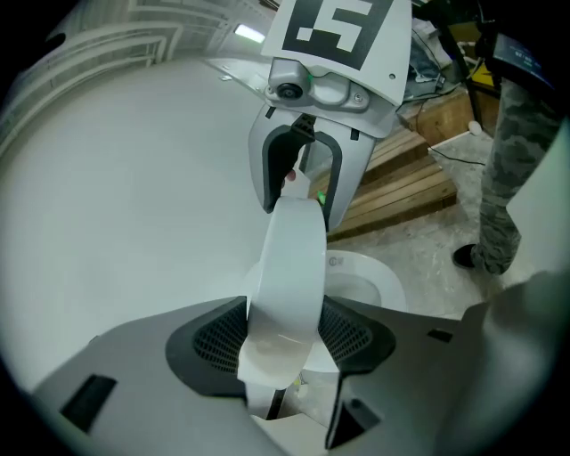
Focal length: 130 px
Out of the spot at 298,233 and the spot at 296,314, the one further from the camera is the spot at 298,233.
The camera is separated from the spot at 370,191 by eighty-five centimetres.
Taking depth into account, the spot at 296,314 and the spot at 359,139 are thirteen centimetres apart.
